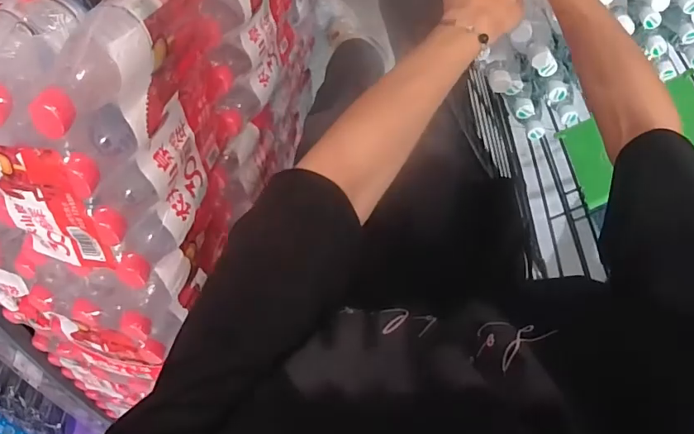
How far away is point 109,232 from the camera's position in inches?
14.98

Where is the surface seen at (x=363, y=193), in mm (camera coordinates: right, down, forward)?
(13, -18, 392)

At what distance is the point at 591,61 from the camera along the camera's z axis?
406 mm

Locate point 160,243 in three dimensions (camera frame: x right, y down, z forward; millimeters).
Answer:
(-174, 30, 455)

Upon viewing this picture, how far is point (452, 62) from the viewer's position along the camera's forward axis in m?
0.433

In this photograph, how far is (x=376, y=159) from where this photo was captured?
389 millimetres

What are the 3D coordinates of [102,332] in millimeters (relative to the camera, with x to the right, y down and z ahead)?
(-260, 134, 491)

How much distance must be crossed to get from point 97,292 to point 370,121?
330 millimetres

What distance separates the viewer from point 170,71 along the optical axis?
0.401 m

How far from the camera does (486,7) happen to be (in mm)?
469

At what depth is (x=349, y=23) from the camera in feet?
3.831

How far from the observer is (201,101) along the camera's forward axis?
0.474m

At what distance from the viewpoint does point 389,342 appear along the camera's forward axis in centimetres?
30.0
